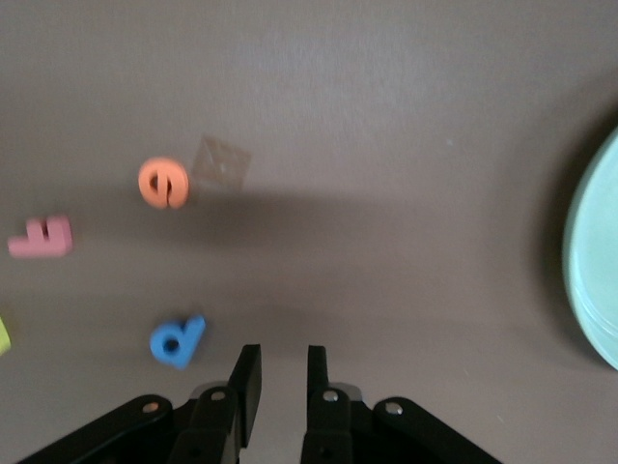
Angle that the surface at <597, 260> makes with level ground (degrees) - 7°
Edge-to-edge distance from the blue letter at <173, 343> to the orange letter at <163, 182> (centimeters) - 6.6 cm
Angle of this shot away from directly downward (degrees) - 13°
